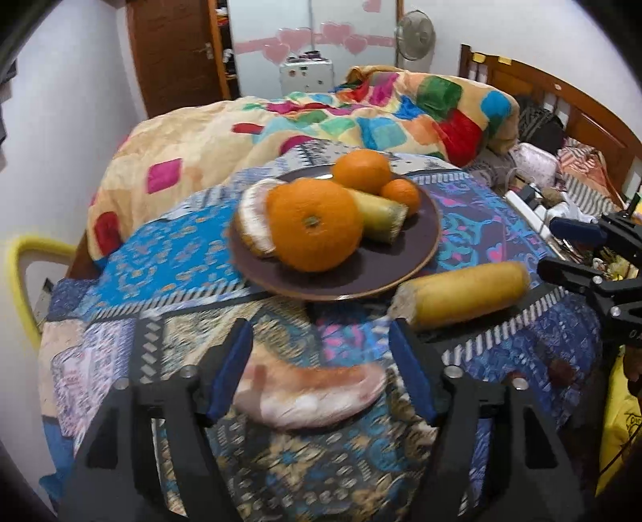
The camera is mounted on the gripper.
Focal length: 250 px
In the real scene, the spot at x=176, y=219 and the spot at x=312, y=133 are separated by three hundred sixty-four millimetres, point to point.
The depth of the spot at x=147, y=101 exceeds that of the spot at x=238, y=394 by one thousand five hundred five millimetres.
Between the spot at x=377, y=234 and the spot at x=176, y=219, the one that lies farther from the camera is the spot at x=176, y=219.
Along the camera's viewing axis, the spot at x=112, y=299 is one hundred ninety-one millimetres out.
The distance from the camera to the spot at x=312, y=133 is four hundred ninety-seven millimetres.
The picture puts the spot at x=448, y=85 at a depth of five hundred one millimetres.
